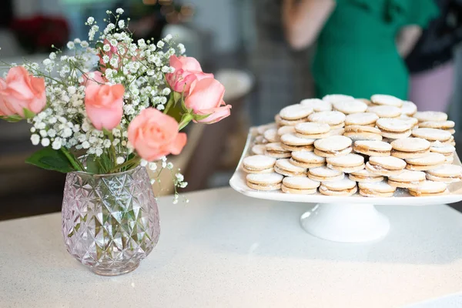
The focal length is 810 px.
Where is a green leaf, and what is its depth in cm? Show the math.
Position in the image: (51, 160)
Endpoints: (29, 157), (75, 169)
Size in the image = sqrt((75 - 29)^2 + (169 - 157)^2) = 48 px
True size ≈ 5.8 cm
Depth = focal length * true size / size in the image = 810 * 5.8 / 48 = 97.9 cm
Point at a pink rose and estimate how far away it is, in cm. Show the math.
Position in the image: (155, 135)
Endpoints: (130, 124), (183, 146)
Size in the image = sqrt((183 - 130)^2 + (146 - 124)^2) = 57 px
True size ≈ 6.5 cm
Depth = focal length * true size / size in the image = 810 * 6.5 / 57 = 92.4 cm
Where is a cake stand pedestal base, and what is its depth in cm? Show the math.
Position in the image: (346, 222)
Endpoints: (300, 219), (389, 225)
Size in the image = sqrt((389 - 300)^2 + (225 - 219)^2) = 89 px
True size ≈ 12.8 cm
Depth = focal length * true size / size in the image = 810 * 12.8 / 89 = 116.5 cm
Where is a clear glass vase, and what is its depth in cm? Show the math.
Position in the image: (110, 219)
Endpoints: (105, 175), (116, 275)
Size in the image = sqrt((116 - 105)^2 + (275 - 175)^2) = 101 px
True size ≈ 13.0 cm
Depth = focal length * true size / size in the image = 810 * 13.0 / 101 = 104.3 cm
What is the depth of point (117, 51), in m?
1.02
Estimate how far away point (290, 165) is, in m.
1.14
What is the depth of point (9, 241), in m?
1.19
